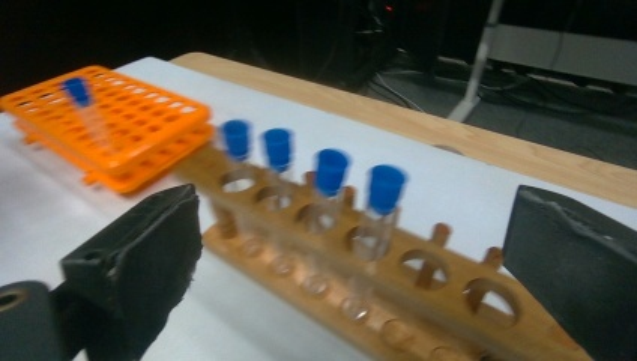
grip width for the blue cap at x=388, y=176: 1.3 cm
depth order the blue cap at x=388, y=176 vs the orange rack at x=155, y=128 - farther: the orange rack
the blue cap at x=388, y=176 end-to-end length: 2.1 cm
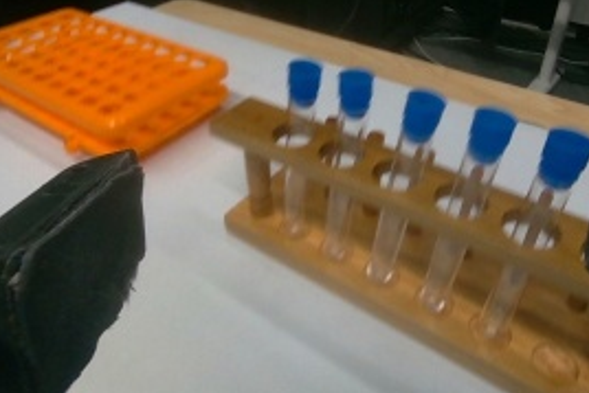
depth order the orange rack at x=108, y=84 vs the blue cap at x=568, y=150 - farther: the orange rack
